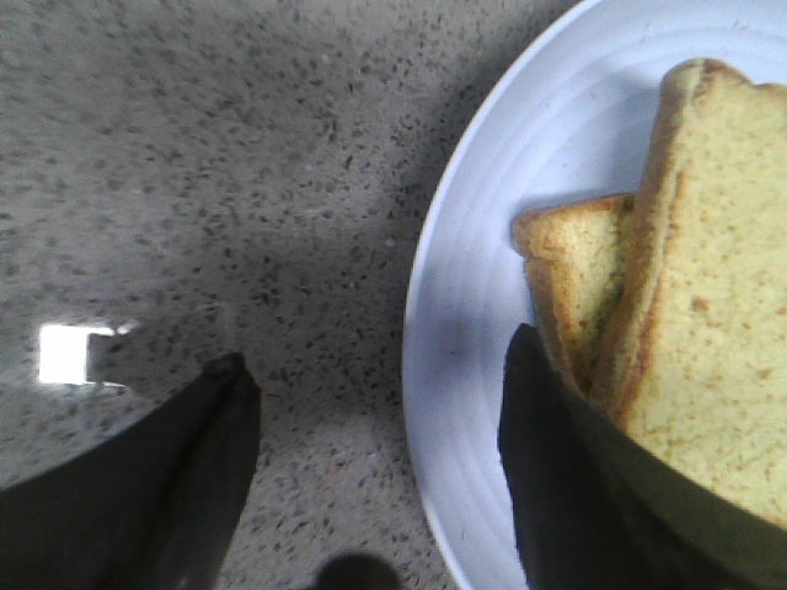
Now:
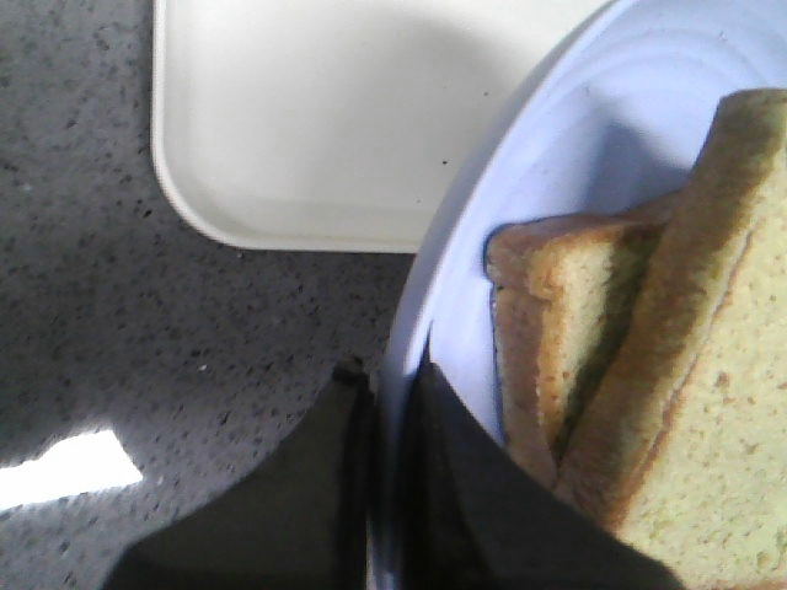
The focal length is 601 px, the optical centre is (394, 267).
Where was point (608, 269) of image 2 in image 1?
moved
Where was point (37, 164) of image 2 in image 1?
out of view
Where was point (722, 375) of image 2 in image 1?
moved
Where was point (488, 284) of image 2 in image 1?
moved
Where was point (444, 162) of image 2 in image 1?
out of view
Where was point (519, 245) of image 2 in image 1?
moved
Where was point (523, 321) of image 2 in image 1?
moved
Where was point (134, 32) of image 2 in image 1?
out of view
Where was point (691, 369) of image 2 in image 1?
moved
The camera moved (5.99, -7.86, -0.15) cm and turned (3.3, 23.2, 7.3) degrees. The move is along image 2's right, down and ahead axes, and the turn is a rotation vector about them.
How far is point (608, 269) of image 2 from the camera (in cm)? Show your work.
Same point in image 1: it moved, so can't triangulate
Depth by eye ≈ 14.0 cm
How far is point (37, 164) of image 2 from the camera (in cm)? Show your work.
Same point in image 1: out of view, so can't triangulate
Depth by eye ≈ 19.1 cm
